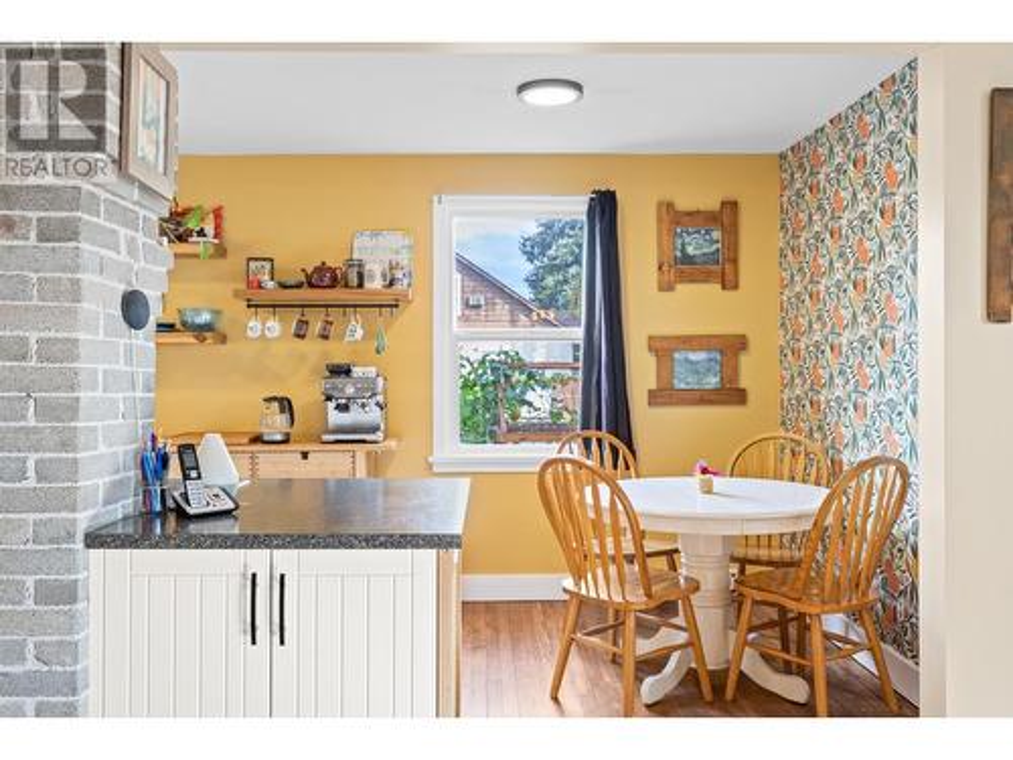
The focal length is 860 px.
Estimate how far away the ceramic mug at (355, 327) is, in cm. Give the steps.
Edges: (357, 313), (350, 342)
Physical size parallel to the image plane ≈ 15.8 cm
Size in pixels = √((357 - 350)² + (342 - 313)²) = 30 px
Distance = focal length · physical size / size in pixels = 860 · 15.8 / 30 = 452.9 cm
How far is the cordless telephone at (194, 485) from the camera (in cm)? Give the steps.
Edges: (179, 445), (231, 514)
Physical size parallel to the image plane ≈ 21.9 cm
Size in pixels = √((231 - 179)² + (514 - 445)²) = 86 px
Distance = focal length · physical size / size in pixels = 860 · 21.9 / 86 = 219.0 cm
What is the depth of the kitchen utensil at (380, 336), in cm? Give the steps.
Edges: (381, 312), (379, 355)
Physical size parallel to the image plane ≈ 22.9 cm
Size in pixels = √((381 - 379)² + (355 - 312)²) = 43 px
Distance = focal length · physical size / size in pixels = 860 · 22.9 / 43 = 458.0 cm
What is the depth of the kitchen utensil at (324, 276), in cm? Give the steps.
Edges: (303, 275), (340, 275)
Physical size parallel to the image plane ≈ 18.7 cm
Size in pixels = 340 - 303 = 37 px
Distance = focal length · physical size / size in pixels = 860 · 18.7 / 37 = 434.6 cm
